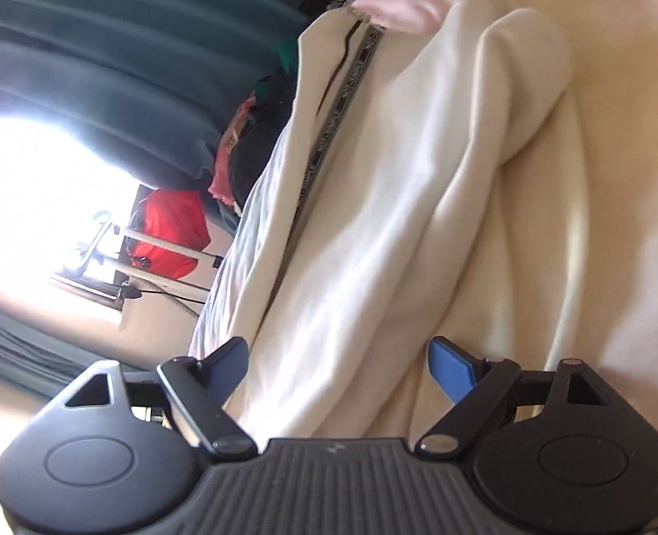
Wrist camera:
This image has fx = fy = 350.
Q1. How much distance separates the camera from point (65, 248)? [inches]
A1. About 36.1 inches.

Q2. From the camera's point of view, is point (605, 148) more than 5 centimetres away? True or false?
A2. True.

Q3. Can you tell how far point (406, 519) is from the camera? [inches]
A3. About 1.6 inches.

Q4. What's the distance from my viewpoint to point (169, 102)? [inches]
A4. About 47.4 inches.

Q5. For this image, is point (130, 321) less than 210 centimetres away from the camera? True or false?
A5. True.

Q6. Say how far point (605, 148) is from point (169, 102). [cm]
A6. About 146.8 centimetres.

